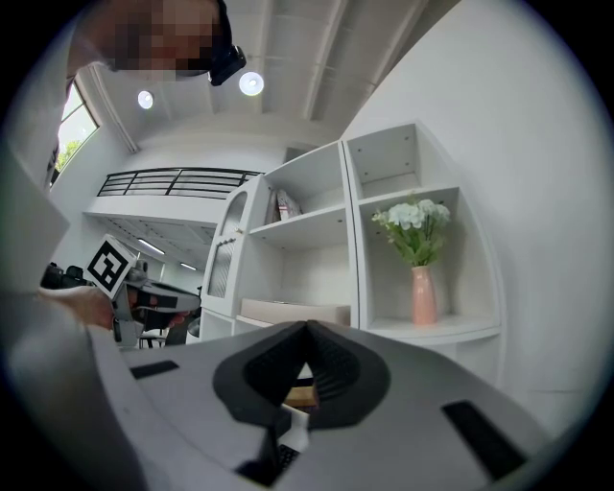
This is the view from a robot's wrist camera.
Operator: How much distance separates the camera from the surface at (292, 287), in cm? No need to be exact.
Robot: Approx. 64 cm.
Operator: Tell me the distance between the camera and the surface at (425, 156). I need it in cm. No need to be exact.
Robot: Approx. 36 cm.
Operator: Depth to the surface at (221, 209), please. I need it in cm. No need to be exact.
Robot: Approx. 209 cm.
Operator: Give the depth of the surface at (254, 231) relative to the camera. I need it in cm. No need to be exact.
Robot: Approx. 53 cm.
